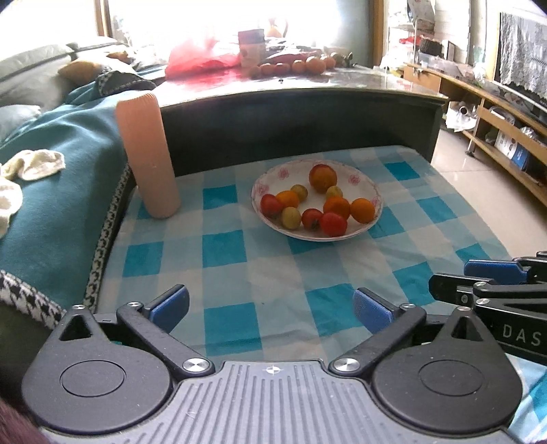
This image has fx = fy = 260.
- The point at 132,79 is further than the point at 86,361 by how much? Roughly is fine.
- around 21 inches
- Estimate the camera's range to the point at 363,108. Roughly is fine.
- around 16 inches
- Not the pixel distance, the real one: how far is the point at 309,31 from the point at 86,316? Roughly is fine.
- around 119 inches
- Compute the depth of the point at 291,243 in camera coordinates. Roughly is fine.
- around 13 inches
- distance camera the point at 309,31
Roughly is fine.
- around 83 inches
- Give me the depth of the point at 250,306. Roughly is fine.
- around 10 inches
